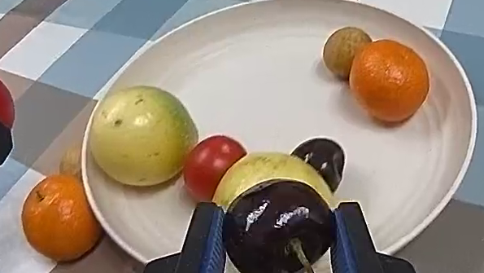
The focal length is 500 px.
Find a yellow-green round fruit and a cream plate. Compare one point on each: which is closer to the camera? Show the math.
Yellow-green round fruit: at (141, 130), depth ≈ 25.7 cm
Cream plate: at (245, 68), depth ≈ 35.6 cm
Compare the depths: 25.7 < 35.6
Answer: yellow-green round fruit
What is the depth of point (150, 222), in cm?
26.7
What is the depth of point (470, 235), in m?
0.237
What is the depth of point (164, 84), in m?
0.345
